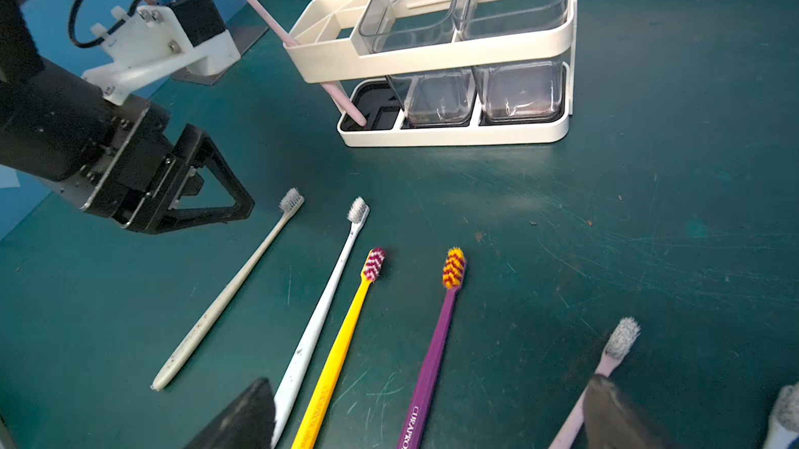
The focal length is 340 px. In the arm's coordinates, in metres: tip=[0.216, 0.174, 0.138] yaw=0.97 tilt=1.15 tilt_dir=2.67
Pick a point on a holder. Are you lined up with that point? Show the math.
Holder: pixel (460, 58)
Where the gripper would land if lowered vertically: (487, 447)
Error right in the picture ~ 0.017 m, ignoring height (the point only appears left of the landing spot because of the viewpoint)
Error up in the picture ~ 0.214 m
Picture right, in the arm's axes = (cos(yaw), sin(yaw)) = (cos(0.97), sin(0.97)) = (0.565, 0.825)
Picture up, in the arm's axes = (-sin(yaw), cos(yaw)) = (-0.825, 0.565)
Move = error right * picture right + error up * picture up = 0.017 * (0.565, 0.825) + 0.214 * (-0.825, 0.565) = (-0.167, 0.135) m
Goal = tip + move = (0.216, 0.174) + (-0.167, 0.135) = (0.049, 0.309) m
Distance to move = sqrt((-0.167)**2 + 0.135**2) = 0.215 m
Lined up (within 0.02 m)? 0.215 >= 0.02, so no
